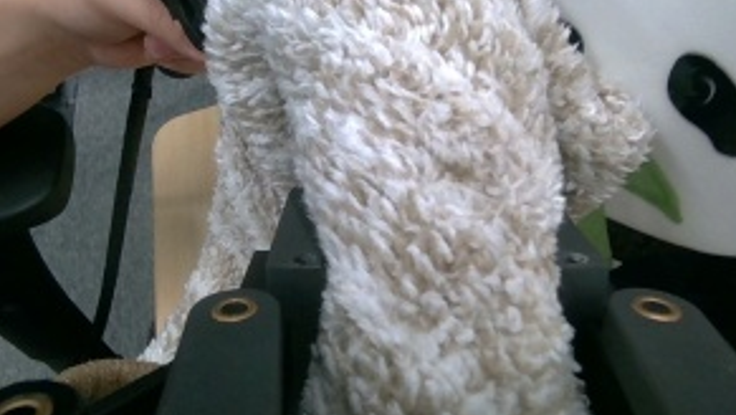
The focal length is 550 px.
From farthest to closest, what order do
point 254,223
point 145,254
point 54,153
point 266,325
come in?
point 145,254 → point 54,153 → point 254,223 → point 266,325

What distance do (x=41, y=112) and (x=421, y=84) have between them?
0.34 meters

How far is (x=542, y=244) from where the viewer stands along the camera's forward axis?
3.00 inches

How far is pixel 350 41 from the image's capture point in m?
0.08

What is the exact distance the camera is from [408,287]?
0.234ft

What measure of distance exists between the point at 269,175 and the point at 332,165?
4.4cm

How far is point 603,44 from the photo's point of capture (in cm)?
9.1

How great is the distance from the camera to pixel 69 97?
143.1cm

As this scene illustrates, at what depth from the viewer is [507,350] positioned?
6.9cm

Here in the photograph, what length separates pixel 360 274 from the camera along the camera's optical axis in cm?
7.3

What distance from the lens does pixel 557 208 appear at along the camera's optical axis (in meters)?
0.08

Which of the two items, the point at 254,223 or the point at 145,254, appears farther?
the point at 145,254

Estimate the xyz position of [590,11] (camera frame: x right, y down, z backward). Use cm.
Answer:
(4.0, -3.5, -9.7)

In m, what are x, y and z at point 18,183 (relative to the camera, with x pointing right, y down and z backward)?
(-0.198, -0.014, -0.310)

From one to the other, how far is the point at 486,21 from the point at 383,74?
0.02m

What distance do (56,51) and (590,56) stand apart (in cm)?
25.8

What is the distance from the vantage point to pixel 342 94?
0.08 m

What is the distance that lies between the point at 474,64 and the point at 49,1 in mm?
227

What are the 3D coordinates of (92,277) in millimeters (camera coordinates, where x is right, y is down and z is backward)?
(-578, 145, -1153)

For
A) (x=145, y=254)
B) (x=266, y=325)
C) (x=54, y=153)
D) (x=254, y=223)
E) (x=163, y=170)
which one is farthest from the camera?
(x=145, y=254)

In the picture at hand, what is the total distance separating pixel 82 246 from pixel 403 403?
1290 millimetres

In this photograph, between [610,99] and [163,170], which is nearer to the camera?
[610,99]

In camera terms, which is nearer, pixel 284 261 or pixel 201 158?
pixel 284 261
